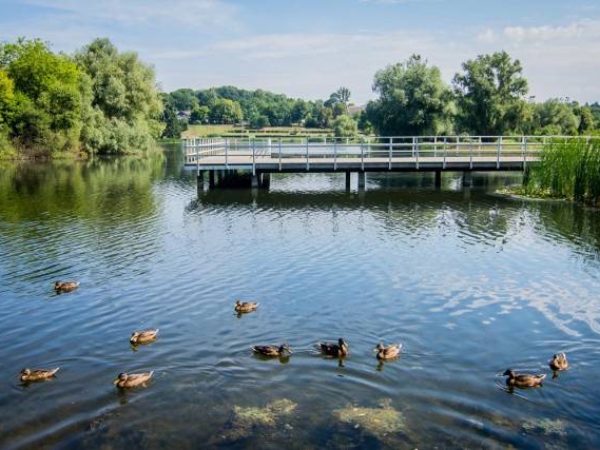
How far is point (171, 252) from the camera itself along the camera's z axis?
59.0 ft

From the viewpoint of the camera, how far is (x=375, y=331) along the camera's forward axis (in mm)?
11549

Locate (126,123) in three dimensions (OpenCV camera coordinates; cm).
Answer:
(-2220, -1292, 7164)

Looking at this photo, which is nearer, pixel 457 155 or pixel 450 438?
pixel 450 438

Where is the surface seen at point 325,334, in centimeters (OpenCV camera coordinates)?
(52, 223, 1138)

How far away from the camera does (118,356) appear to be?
1039 centimetres

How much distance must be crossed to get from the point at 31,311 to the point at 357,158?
25.1 m

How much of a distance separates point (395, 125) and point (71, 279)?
4973 cm

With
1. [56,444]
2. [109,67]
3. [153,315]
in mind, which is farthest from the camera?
[109,67]

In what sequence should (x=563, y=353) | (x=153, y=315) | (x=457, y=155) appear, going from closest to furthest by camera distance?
1. (x=563, y=353)
2. (x=153, y=315)
3. (x=457, y=155)

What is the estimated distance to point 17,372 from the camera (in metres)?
9.81

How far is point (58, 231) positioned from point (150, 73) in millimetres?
56802

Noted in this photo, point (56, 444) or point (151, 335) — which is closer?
point (56, 444)

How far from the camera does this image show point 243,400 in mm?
8795

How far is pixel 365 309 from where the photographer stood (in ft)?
42.1

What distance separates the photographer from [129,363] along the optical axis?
399 inches

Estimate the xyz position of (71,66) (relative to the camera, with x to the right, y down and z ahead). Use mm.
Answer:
(-26635, -18420, 65450)

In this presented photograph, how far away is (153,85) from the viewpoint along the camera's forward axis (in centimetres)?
7347

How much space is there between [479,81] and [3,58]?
183 feet

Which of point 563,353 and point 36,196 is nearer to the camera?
point 563,353

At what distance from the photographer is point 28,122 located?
6030 centimetres

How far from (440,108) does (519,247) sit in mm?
42611

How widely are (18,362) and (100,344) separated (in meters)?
1.44
